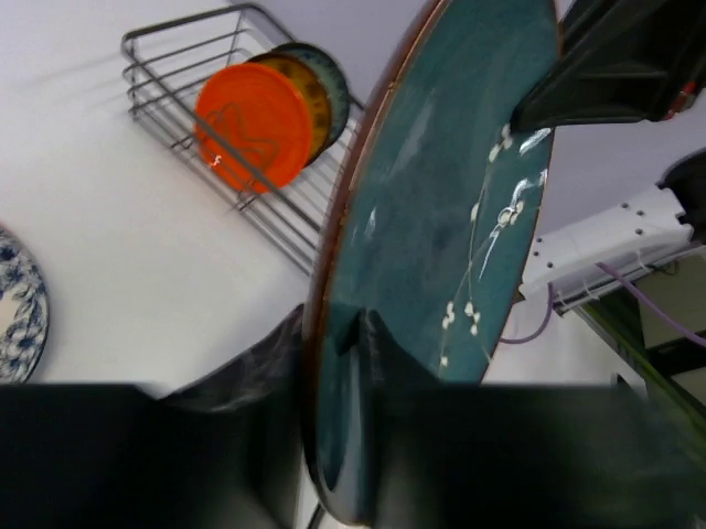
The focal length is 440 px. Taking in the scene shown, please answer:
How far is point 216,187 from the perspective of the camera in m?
0.54

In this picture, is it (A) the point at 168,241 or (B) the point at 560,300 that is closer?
(A) the point at 168,241

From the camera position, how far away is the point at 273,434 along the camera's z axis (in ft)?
0.28

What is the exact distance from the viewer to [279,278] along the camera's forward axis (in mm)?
533

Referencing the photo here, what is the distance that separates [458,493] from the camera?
3.2cm

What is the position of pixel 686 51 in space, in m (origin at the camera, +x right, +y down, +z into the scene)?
(0.158, -0.103, 0.203)

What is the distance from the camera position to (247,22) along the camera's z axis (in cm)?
75.8

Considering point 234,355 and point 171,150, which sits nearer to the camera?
point 234,355

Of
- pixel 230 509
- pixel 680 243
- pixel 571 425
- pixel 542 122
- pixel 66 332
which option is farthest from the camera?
pixel 680 243

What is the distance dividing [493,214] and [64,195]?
41.7cm

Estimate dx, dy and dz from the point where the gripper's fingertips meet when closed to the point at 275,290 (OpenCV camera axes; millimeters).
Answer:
(-87, 10, 371)

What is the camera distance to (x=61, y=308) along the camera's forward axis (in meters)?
0.38

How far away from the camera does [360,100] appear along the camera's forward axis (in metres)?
0.81

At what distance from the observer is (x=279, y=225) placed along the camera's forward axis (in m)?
0.57

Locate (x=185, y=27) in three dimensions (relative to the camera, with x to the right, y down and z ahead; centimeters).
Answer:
(-25.5, -36.9, 65.4)

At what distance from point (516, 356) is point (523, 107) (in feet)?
2.04

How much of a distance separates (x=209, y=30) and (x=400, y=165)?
0.69 meters

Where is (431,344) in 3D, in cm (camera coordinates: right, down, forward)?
(3.9, 3.7, 21.4)

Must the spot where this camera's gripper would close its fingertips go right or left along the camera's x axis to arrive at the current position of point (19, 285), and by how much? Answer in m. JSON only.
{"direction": "left", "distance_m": 0.258}

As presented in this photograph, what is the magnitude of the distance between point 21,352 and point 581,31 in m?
0.41

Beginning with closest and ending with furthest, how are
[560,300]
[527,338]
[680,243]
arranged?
[680,243] < [527,338] < [560,300]

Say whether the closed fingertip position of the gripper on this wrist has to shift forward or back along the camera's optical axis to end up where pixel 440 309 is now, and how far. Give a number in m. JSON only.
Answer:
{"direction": "forward", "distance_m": 0.063}

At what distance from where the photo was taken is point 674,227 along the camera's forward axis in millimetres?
472

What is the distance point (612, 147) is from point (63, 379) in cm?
80.8

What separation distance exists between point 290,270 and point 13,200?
0.29 metres

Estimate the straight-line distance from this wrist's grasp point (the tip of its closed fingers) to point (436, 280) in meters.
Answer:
0.07
